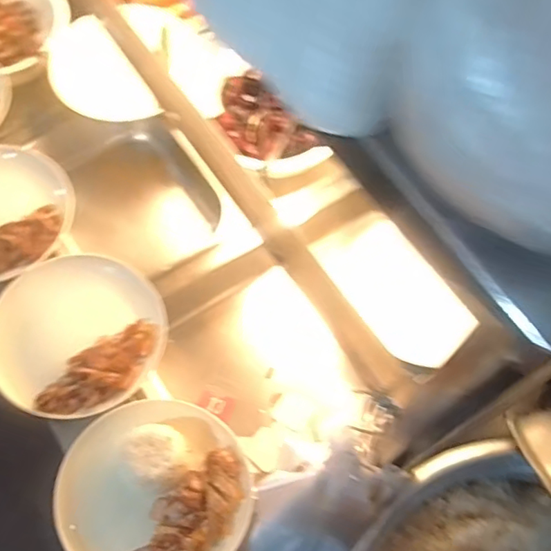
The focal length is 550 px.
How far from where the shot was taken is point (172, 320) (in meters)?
0.777

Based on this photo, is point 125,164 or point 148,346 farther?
point 125,164

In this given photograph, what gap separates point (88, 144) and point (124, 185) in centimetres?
8.0

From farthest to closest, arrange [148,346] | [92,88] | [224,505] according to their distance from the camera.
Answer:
1. [92,88]
2. [148,346]
3. [224,505]

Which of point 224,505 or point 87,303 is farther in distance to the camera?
point 87,303

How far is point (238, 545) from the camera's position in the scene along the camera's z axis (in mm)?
560

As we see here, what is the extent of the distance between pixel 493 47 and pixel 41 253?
2.299 feet

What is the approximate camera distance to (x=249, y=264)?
805mm

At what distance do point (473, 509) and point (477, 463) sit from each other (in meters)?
0.058

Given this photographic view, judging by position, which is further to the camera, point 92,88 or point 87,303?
point 92,88

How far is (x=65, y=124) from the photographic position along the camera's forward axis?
35.60 inches

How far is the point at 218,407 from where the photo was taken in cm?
73.9

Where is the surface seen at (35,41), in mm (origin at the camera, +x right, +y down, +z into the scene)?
(-413, -378, 1028)

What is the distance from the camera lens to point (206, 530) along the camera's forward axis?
0.568m

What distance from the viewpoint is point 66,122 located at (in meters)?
0.902

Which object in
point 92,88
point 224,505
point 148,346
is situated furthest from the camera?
point 92,88

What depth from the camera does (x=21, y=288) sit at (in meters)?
0.690

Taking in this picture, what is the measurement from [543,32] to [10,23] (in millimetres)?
1077

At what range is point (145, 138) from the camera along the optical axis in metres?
0.939

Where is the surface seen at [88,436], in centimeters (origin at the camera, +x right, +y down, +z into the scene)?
(-22.4, 19.4, 61.6)

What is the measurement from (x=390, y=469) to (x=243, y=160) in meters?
0.482

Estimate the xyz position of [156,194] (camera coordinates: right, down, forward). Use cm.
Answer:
(-20.2, -12.1, 96.1)

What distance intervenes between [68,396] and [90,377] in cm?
3.6
